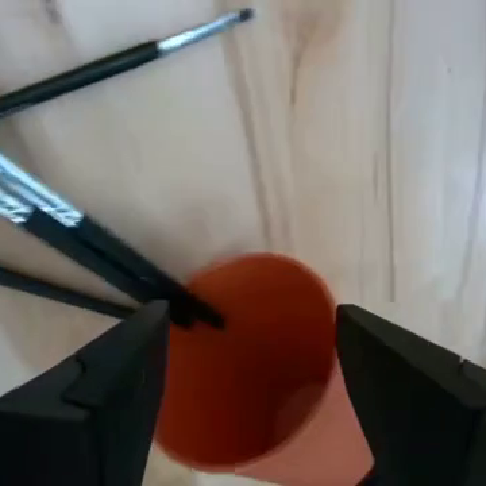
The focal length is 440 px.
Straight-line distance, gripper fingertips to the orange-red cup at (247, 358)?
Approx. 9.0 cm
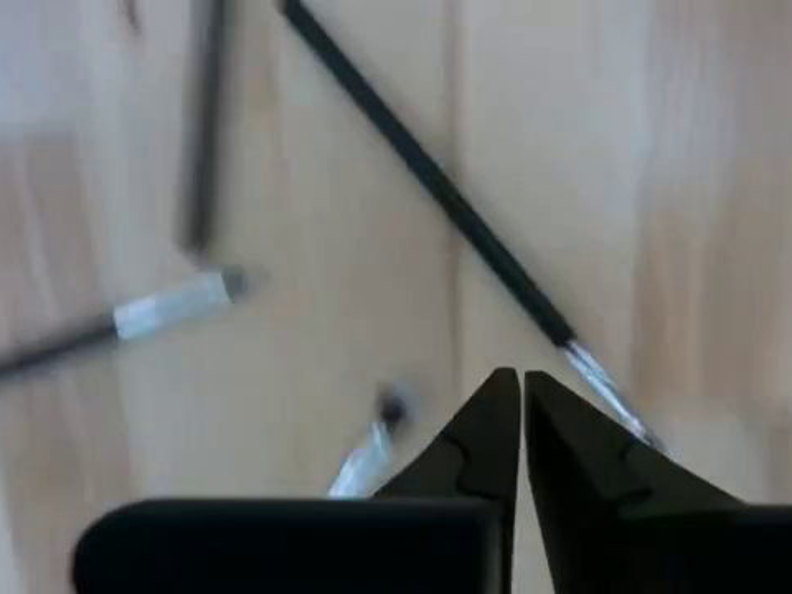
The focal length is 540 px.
Straight-line distance, gripper fingertips to the brush at (438, 188)?
Approx. 5.1 cm
